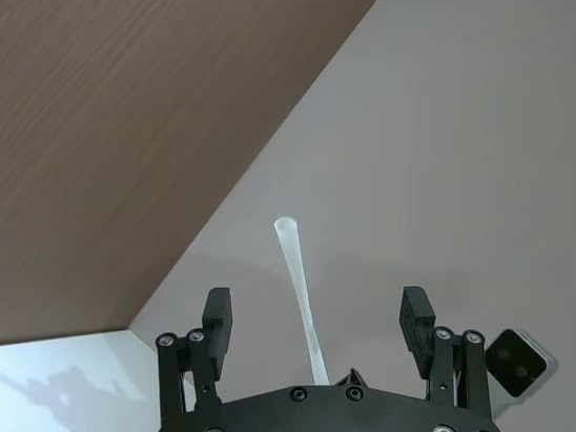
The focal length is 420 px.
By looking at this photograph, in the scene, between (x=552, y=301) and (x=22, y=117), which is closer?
(x=22, y=117)

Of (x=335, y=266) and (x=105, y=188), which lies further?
(x=335, y=266)

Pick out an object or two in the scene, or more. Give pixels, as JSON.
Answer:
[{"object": "straw", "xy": [301, 288]}]

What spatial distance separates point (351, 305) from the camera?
28.04 inches

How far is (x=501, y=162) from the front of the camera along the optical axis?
0.65 metres

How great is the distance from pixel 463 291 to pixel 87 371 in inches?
23.15

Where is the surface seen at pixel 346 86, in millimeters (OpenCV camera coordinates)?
(106, -234, 743)

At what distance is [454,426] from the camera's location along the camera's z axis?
0.362ft

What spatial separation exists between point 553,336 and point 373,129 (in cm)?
43.6

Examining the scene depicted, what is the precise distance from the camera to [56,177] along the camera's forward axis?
1.474 feet

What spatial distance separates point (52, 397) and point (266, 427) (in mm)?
514

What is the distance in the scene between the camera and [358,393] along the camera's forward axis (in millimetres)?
123

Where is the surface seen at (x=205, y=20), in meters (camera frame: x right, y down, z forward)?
(-0.096, -0.227, 0.481)

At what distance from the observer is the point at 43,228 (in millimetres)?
481

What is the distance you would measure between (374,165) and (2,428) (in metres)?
0.61

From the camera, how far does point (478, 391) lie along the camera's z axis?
0.435 ft

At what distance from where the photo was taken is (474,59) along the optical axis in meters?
0.68

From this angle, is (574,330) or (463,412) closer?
(463,412)
